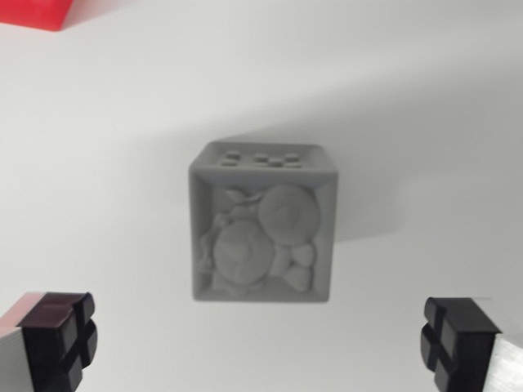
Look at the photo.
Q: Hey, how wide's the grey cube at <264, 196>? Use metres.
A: Approximately 0.053 metres.
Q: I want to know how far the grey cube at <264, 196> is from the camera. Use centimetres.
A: Estimated at 15.3 centimetres.
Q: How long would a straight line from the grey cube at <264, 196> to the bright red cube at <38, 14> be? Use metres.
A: The distance is about 0.113 metres.
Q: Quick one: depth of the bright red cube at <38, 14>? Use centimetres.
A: It's 16.1 centimetres away.
